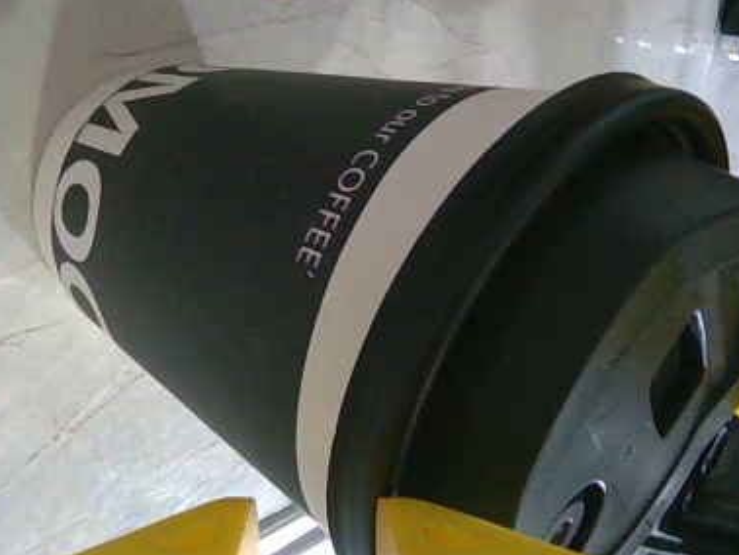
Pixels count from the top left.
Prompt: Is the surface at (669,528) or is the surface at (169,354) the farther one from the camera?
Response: The surface at (669,528)

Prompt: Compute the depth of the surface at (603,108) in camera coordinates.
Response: Roughly 4.1 in

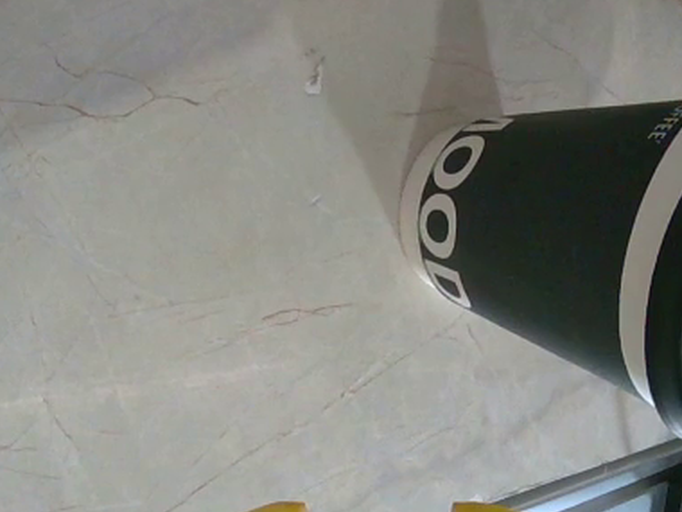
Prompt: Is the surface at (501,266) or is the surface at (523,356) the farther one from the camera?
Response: The surface at (523,356)

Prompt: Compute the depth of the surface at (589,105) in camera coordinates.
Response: Roughly 11.1 in

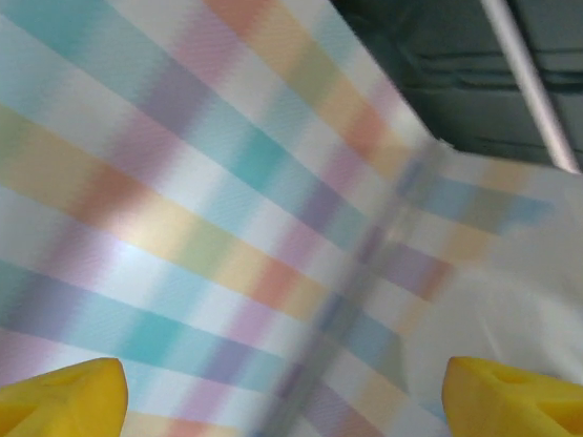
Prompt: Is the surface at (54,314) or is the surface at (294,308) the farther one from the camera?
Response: The surface at (294,308)

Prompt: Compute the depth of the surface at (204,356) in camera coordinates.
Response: Roughly 29.7 in

